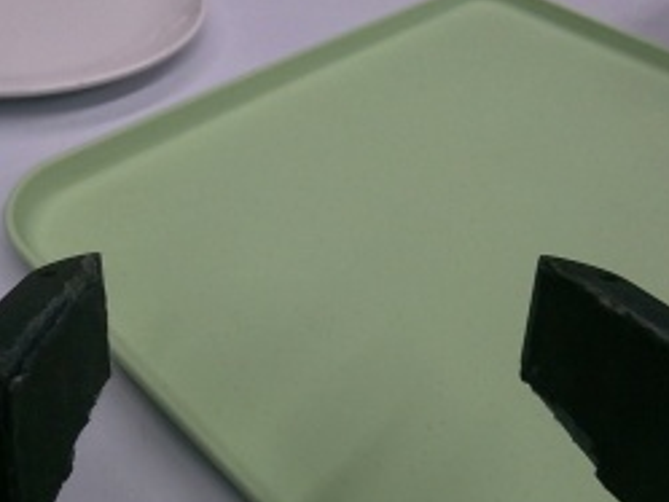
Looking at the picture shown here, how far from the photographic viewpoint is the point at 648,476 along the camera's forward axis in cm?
7.9

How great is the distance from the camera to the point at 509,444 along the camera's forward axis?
18.9 centimetres

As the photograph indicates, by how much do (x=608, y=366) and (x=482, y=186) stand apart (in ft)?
0.653

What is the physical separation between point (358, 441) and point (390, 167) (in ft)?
0.449

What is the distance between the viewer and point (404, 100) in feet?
1.036

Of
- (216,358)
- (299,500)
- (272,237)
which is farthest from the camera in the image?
(272,237)

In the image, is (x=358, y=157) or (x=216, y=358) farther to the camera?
(x=358, y=157)

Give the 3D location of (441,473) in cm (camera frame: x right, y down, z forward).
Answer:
(3.1, 6.6, 17.7)

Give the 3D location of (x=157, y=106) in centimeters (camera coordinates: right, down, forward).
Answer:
(-8.8, -7.2, 27.9)

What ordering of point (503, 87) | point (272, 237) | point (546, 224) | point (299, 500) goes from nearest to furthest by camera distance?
1. point (299, 500)
2. point (272, 237)
3. point (546, 224)
4. point (503, 87)

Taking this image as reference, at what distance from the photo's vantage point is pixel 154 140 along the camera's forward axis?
24.9 cm

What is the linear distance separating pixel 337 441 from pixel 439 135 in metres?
0.176

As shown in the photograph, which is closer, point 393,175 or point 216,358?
point 216,358

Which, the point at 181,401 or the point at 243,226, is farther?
the point at 243,226

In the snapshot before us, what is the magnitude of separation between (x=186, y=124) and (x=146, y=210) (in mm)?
55

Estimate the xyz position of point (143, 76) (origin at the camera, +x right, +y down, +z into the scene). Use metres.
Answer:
(-0.100, -0.092, 0.296)

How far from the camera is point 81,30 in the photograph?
1.023 feet

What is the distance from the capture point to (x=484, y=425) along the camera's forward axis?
0.192m

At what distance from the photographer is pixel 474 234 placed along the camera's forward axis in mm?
253

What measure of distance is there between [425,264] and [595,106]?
18.2 cm

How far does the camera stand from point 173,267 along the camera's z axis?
0.209 metres

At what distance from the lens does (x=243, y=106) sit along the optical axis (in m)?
0.282

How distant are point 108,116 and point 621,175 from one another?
9.95 inches
